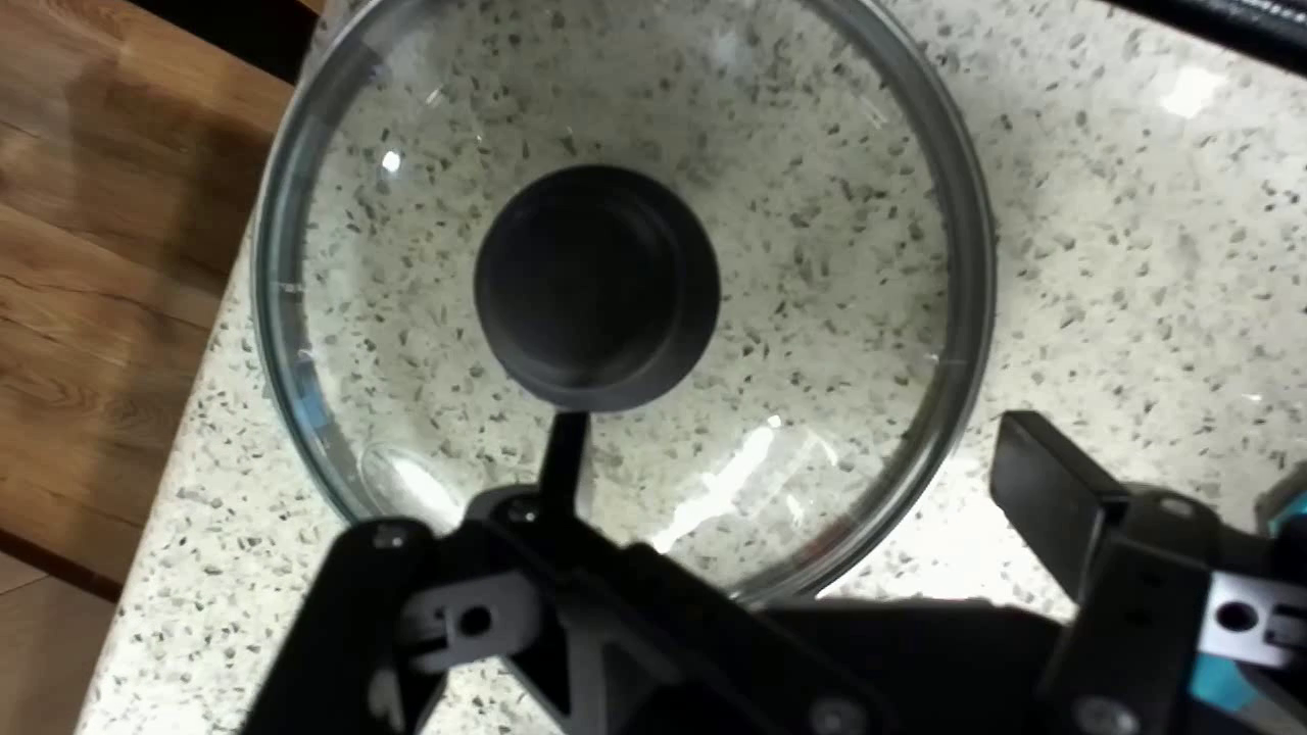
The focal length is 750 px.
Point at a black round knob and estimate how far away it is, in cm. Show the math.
Location: (596, 287)
Edges: (474, 288), (719, 288)
Size in the image = 719 − 474 = 245 px
Real size ≈ 5.2 cm
Distance from the camera = focal length × real size ÷ size in the image = 750 × 5.2 ÷ 245 = 15.9 cm
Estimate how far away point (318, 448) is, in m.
0.212
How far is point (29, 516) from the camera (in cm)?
117.8
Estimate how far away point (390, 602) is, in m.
0.094
